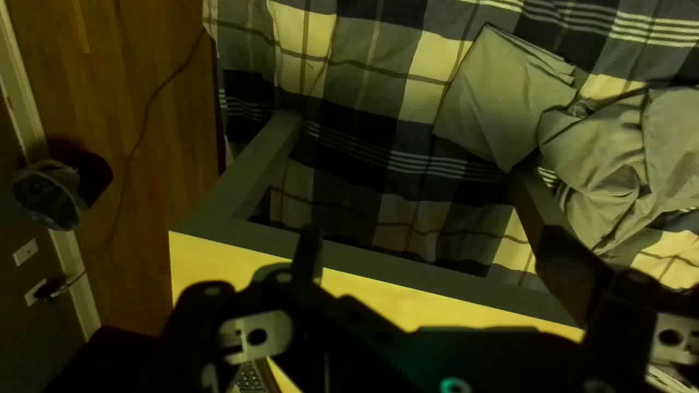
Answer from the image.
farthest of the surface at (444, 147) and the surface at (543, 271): The surface at (444, 147).
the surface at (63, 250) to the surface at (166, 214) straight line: 0.62 metres.
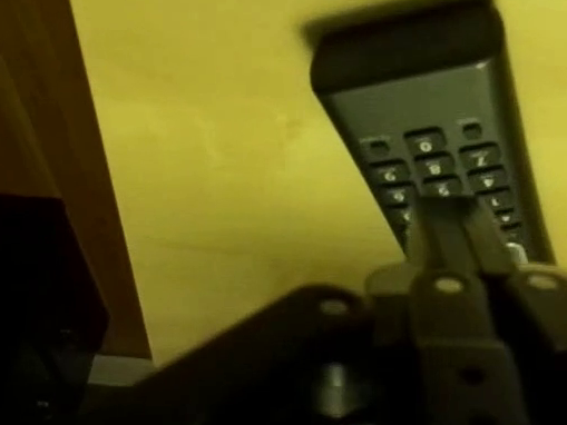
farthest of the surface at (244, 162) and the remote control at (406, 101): The surface at (244, 162).
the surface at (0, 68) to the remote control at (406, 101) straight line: 1.70 metres.
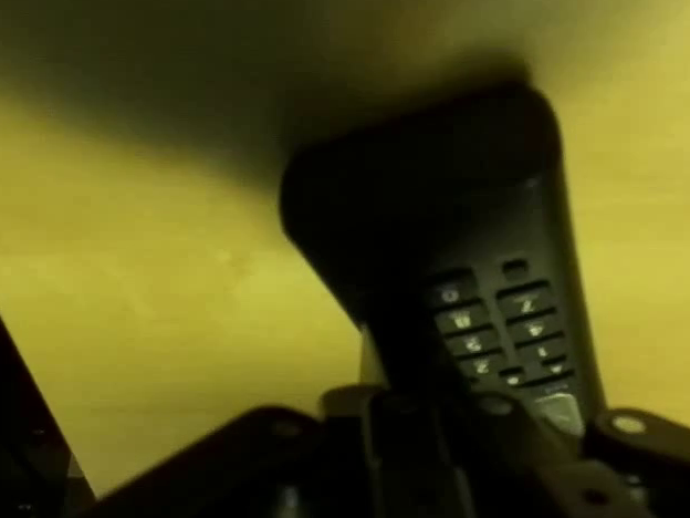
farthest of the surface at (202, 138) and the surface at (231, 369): The surface at (231, 369).
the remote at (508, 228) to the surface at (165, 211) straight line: 0.07 metres.
